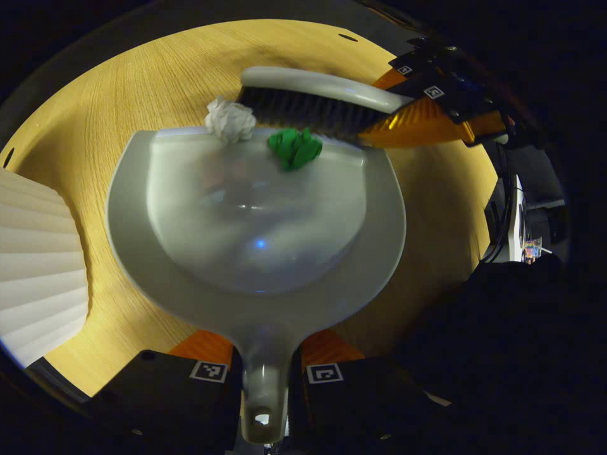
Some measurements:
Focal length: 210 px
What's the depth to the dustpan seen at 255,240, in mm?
approx. 133 mm
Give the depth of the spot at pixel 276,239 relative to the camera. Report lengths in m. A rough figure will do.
approx. 0.14 m
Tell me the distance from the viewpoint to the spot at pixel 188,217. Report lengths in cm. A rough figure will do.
approx. 12 cm
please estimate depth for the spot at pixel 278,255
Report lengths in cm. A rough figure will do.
approx. 14 cm
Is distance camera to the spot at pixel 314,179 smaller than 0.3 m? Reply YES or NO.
YES
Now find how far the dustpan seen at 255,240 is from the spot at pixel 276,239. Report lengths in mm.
approx. 14 mm
